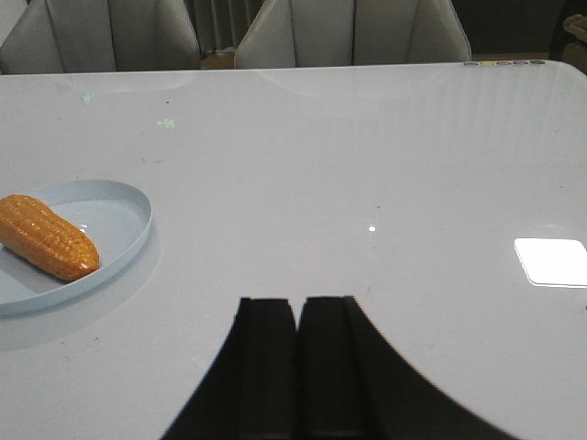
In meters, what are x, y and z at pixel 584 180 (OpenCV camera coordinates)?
(0.298, -0.030, 0.461)

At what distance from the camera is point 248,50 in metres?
0.943

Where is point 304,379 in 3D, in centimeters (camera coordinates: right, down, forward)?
(0.3, 3.1, 8.4)

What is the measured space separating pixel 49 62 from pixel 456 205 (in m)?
1.079

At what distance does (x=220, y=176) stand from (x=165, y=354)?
249mm

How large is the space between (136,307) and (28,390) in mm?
84

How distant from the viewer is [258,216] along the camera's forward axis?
0.437m

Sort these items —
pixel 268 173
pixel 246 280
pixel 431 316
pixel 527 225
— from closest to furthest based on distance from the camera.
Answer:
pixel 431 316
pixel 246 280
pixel 527 225
pixel 268 173

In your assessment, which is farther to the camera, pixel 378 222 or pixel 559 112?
pixel 559 112

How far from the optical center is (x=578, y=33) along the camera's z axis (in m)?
1.400

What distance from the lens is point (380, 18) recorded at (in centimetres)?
94.1

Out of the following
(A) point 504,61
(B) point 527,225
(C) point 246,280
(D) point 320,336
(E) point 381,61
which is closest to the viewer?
(D) point 320,336

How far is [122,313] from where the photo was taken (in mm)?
338

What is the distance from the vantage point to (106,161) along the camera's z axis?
1.850ft

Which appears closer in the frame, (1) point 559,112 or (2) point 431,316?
(2) point 431,316

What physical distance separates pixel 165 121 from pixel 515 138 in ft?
1.548

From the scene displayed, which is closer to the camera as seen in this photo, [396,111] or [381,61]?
[396,111]

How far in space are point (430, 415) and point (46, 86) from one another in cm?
95.5

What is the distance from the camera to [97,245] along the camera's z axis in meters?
0.415

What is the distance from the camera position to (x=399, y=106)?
0.663m

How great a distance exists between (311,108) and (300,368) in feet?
2.041

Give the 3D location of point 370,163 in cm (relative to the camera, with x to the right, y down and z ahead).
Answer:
(9.1, -5.3, 51.8)

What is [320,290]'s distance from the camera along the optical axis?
0.346m
